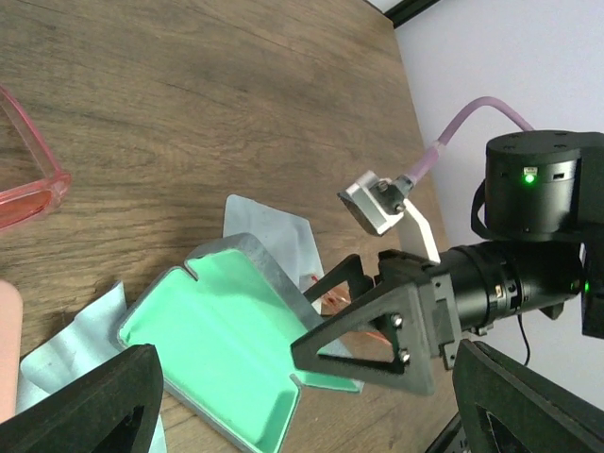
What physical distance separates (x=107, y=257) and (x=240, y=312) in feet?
0.32

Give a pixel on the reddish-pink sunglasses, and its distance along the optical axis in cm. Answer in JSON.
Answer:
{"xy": [26, 203], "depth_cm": 19.5}

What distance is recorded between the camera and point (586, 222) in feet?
0.72

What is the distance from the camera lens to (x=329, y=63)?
1.693 feet

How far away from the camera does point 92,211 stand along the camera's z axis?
24.7 centimetres

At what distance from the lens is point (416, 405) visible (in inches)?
19.07

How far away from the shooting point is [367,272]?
468 mm

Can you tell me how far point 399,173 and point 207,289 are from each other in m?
0.42

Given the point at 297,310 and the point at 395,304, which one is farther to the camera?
the point at 297,310

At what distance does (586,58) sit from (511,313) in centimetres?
55.4

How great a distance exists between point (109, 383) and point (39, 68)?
25.9 centimetres

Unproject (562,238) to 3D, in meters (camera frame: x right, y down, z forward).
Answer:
(0.161, 0.005, 0.228)

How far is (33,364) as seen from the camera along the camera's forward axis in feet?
0.67

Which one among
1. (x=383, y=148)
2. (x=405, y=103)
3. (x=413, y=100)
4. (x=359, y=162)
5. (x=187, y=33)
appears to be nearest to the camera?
(x=187, y=33)

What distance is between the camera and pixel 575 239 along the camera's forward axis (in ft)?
0.74

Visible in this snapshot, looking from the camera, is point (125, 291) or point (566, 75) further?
point (566, 75)

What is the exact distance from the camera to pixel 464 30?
69.2cm

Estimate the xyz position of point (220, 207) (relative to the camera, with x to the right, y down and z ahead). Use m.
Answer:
(-0.075, -0.020, 0.325)
